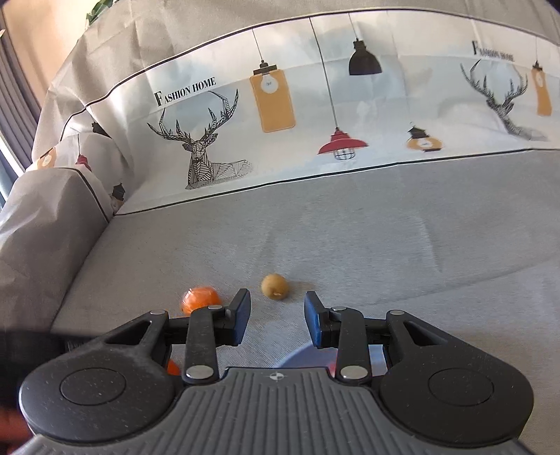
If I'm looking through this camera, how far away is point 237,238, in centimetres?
approx. 33 cm
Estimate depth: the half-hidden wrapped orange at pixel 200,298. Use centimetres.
approx. 25 cm
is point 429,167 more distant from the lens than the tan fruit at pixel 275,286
yep
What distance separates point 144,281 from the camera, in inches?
approx. 12 in
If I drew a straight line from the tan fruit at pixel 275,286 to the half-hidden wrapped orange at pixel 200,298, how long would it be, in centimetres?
approx. 8 cm
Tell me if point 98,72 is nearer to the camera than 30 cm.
nope
